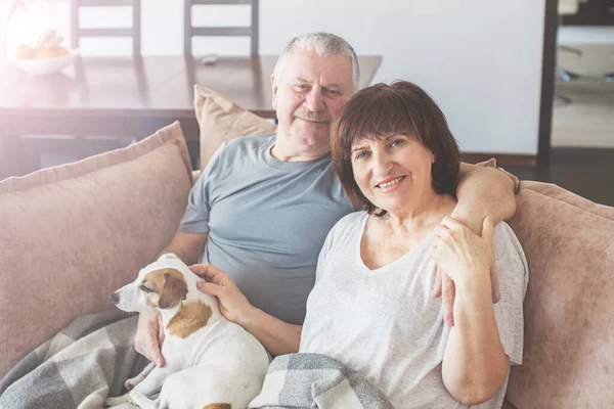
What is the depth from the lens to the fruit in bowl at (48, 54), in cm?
336.3
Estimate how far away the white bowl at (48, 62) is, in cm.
335.0
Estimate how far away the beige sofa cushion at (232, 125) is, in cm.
228.9
